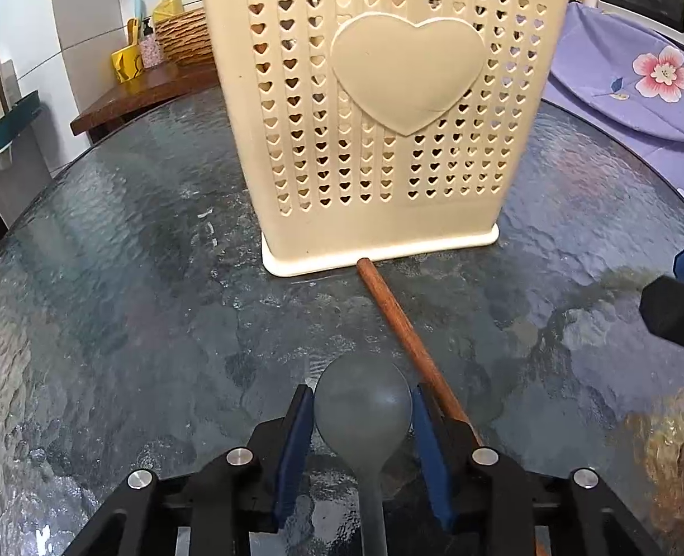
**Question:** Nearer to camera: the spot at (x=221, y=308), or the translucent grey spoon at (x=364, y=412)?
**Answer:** translucent grey spoon at (x=364, y=412)

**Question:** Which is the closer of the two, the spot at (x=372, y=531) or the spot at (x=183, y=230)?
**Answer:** spot at (x=372, y=531)

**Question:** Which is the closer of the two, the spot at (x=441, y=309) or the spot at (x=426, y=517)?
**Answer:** spot at (x=426, y=517)

